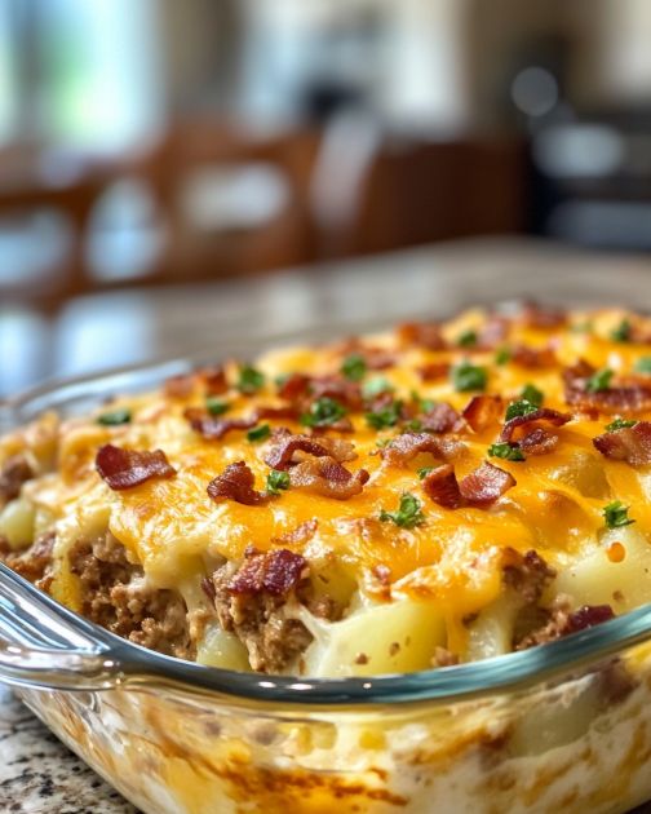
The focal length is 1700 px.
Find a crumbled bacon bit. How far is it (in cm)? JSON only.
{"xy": [309, 447], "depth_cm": 49.0}
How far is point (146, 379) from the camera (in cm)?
60.0
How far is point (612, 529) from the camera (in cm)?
46.5
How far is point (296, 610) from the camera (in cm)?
45.5
